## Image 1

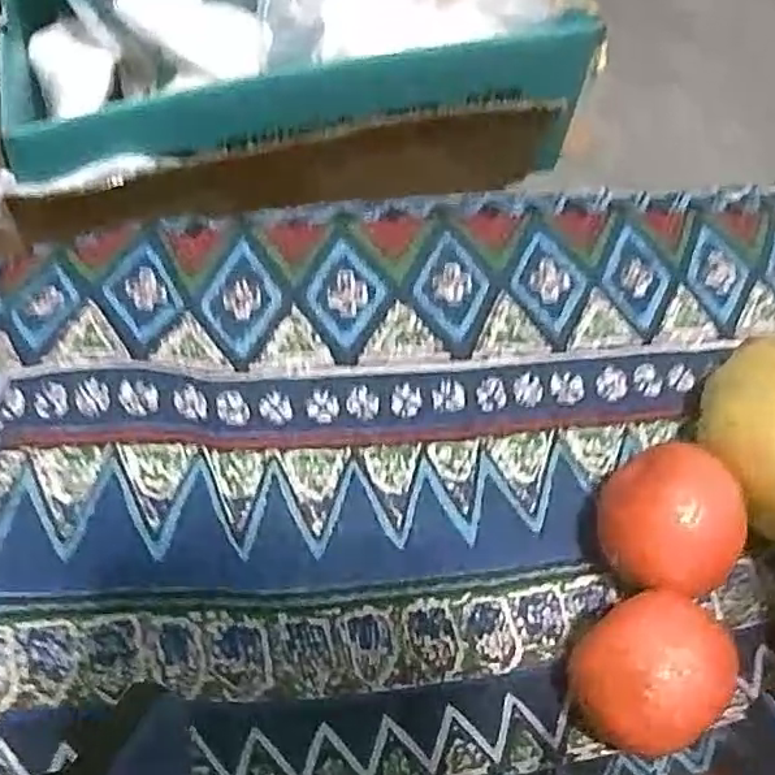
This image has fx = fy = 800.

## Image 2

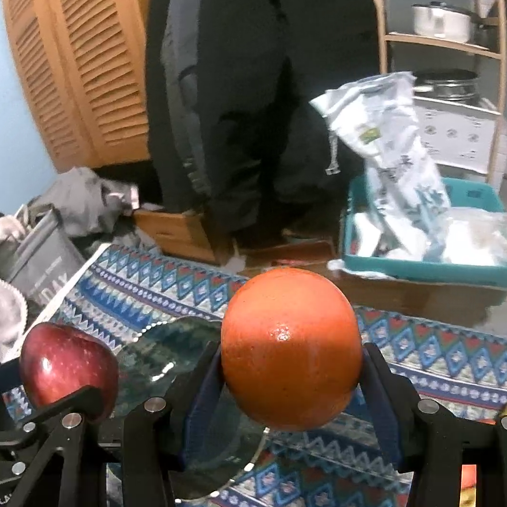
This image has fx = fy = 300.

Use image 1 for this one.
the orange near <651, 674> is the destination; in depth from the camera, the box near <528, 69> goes closer
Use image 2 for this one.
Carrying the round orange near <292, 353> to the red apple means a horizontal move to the left in the frame.
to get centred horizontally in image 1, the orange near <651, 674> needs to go left.
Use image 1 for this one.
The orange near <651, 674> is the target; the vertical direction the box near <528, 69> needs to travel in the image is down.
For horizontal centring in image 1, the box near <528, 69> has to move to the left.
